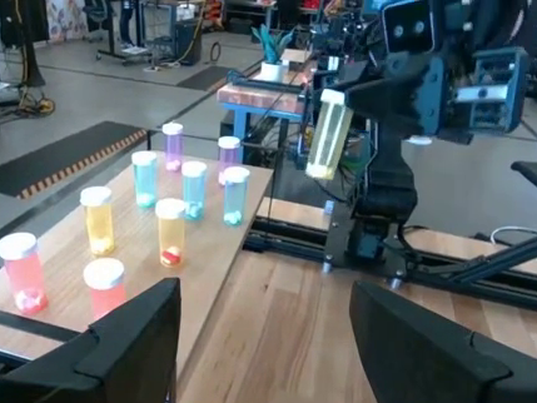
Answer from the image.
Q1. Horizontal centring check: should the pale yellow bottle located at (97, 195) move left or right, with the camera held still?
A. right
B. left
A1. A

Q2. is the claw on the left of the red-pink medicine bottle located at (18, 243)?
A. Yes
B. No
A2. B

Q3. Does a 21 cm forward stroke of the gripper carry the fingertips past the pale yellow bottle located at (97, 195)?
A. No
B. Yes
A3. A

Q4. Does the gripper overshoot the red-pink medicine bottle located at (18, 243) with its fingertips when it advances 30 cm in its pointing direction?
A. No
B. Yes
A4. B

